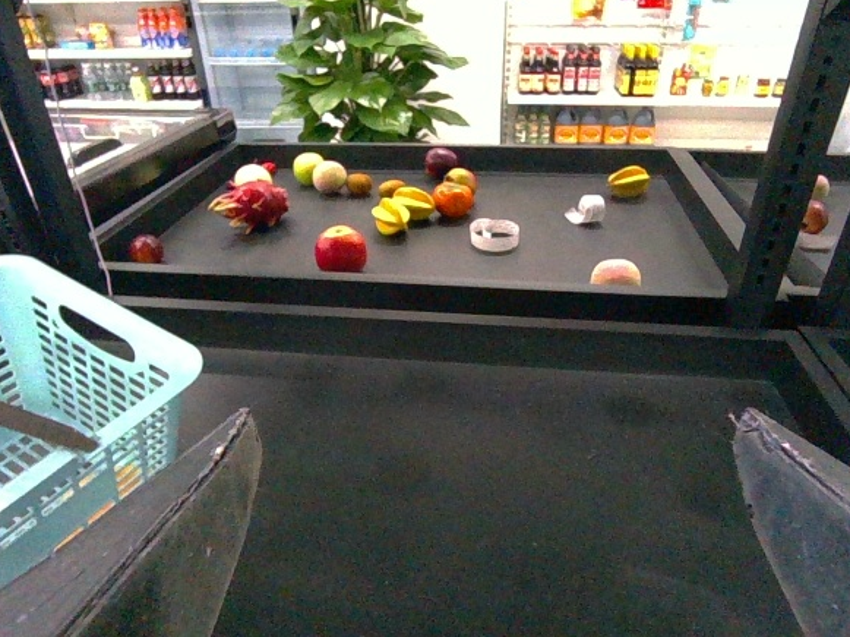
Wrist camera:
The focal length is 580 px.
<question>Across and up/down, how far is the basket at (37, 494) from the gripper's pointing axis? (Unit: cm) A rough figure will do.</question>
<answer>left by 28, down by 25</answer>
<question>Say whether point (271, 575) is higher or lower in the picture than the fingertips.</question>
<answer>lower</answer>
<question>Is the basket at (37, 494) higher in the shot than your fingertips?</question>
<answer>no</answer>
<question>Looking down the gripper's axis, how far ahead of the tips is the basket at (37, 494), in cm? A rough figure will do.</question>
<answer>20</answer>
